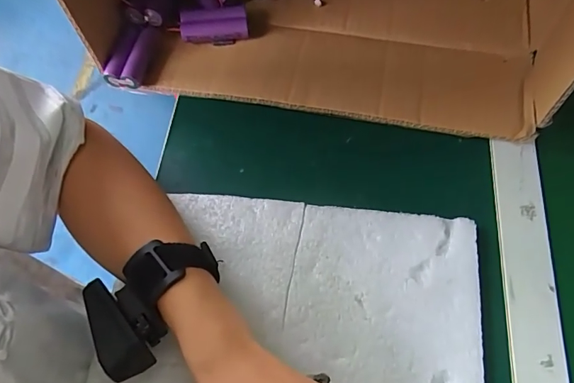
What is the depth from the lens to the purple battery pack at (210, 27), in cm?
41.6
